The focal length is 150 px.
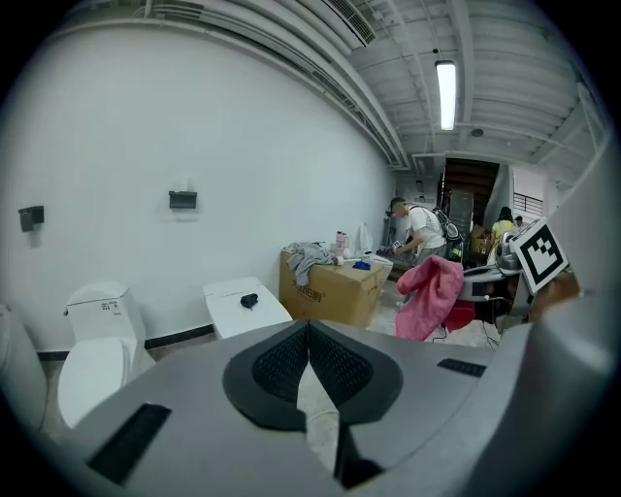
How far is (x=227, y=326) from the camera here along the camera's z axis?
566 millimetres

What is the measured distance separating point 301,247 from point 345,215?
108.4 centimetres

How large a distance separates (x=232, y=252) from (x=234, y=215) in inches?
11.08

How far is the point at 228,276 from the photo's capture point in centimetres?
104.4

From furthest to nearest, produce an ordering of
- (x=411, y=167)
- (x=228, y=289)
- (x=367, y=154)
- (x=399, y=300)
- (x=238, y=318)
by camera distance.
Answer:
(x=411, y=167), (x=367, y=154), (x=399, y=300), (x=228, y=289), (x=238, y=318)

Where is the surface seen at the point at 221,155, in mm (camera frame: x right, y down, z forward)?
(-570, -639, 798)

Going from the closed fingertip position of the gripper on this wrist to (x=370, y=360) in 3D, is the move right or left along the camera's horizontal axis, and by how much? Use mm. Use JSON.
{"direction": "right", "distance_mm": 22}

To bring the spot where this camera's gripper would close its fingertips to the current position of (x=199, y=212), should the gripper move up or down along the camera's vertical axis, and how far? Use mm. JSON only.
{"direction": "up", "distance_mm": 303}

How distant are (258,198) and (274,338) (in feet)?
3.772

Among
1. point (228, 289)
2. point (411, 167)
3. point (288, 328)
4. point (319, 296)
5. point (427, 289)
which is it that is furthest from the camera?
point (411, 167)

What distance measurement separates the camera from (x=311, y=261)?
1073 mm

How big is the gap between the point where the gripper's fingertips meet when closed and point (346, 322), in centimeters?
93.6

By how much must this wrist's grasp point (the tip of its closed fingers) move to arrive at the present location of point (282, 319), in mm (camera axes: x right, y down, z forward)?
(-126, 291, 573)

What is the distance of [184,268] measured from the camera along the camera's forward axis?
2.635 feet

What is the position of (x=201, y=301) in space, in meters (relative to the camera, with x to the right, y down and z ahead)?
(-0.781, 0.377, 0.916)

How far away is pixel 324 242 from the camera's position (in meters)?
1.780

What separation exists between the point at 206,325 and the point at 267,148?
59.33 inches

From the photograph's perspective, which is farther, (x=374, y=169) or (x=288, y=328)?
(x=374, y=169)

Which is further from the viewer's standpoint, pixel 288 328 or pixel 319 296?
pixel 319 296

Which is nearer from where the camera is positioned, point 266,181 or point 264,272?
point 266,181

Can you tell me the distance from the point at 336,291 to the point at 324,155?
143.1 centimetres

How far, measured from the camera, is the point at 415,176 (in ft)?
11.655

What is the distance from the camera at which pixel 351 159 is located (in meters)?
1.841

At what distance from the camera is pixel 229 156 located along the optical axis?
0.834 meters

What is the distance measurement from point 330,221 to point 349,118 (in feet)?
5.182

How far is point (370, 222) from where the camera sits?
8.834 feet

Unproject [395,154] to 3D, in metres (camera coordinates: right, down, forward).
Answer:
(1.812, -1.963, 2.400)
